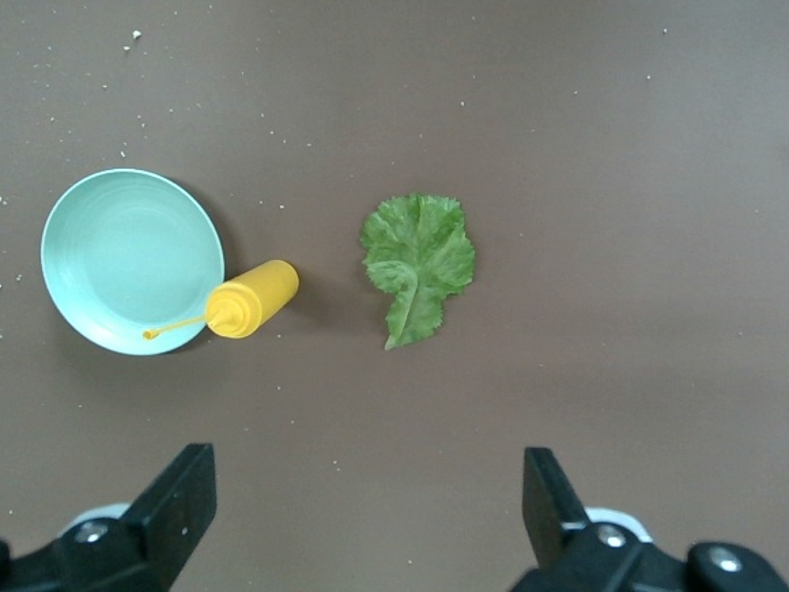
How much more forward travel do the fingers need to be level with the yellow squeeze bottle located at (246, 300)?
26.4 centimetres.

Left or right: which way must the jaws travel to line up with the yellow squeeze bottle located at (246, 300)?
Left.

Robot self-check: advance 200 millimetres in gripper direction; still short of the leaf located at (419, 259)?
Yes.

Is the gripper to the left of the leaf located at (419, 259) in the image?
Yes.

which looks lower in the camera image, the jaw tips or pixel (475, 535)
Pixel (475, 535).

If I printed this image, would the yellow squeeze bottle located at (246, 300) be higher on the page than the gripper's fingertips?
Yes.

